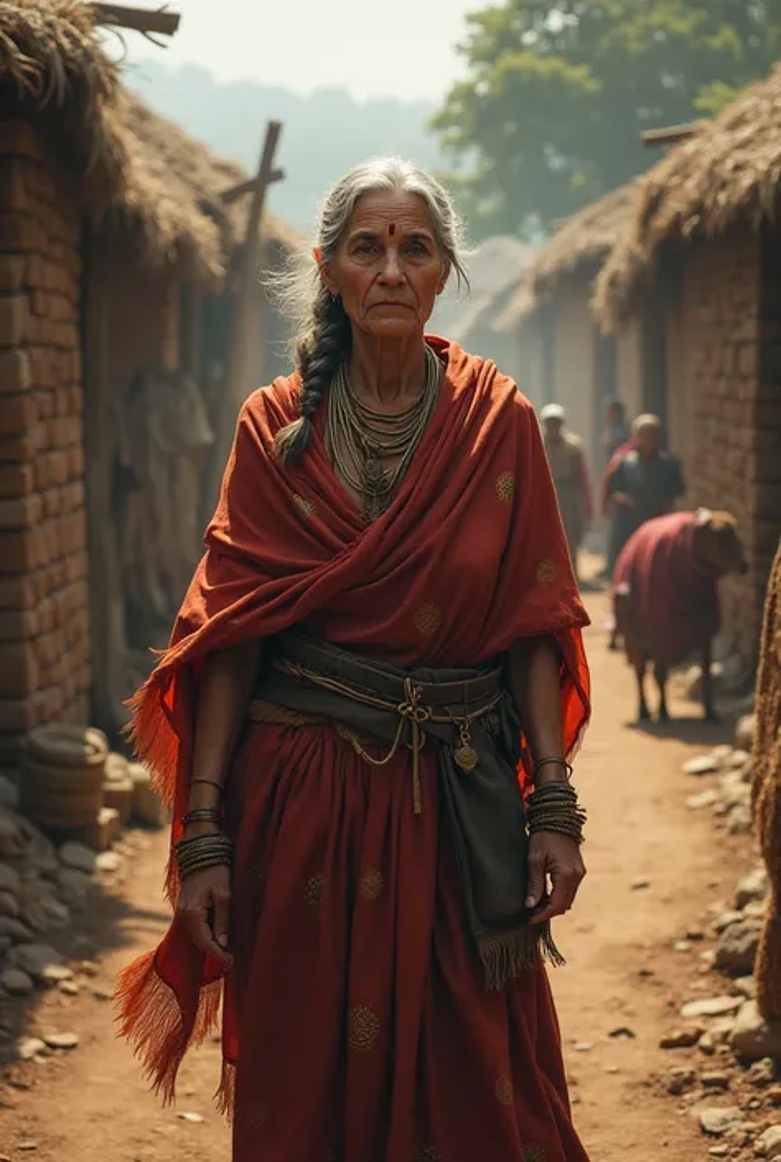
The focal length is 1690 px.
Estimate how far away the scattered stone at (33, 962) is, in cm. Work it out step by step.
Edges: (11, 962), (61, 962)
Actual size ≈ 15.5 cm
Apparent size = 61 - 11 = 50 px
Depth = focal length · actual size / apparent size = 1690 · 15.5 / 50 = 523.9 cm
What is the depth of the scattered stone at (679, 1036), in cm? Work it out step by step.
Edges: (659, 1041), (704, 1033)
Actual size ≈ 12.9 cm
Apparent size = √((704 - 659)² + (1041 - 1033)²) = 46 px
Depth = focal length · actual size / apparent size = 1690 · 12.9 / 46 = 473.9 cm
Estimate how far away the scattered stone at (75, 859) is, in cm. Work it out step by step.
Edges: (58, 852), (96, 863)
Actual size ≈ 14.5 cm
Apparent size = √((96 - 58)² + (863 - 852)²) = 40 px
Depth = focal length · actual size / apparent size = 1690 · 14.5 / 40 = 612.6 cm
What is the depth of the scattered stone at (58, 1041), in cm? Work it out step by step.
Edges: (43, 1042), (79, 1040)
Actual size ≈ 10.0 cm
Apparent size = √((79 - 43)² + (1042 - 1040)²) = 36 px
Depth = focal length · actual size / apparent size = 1690 · 10.0 / 36 = 469.4 cm
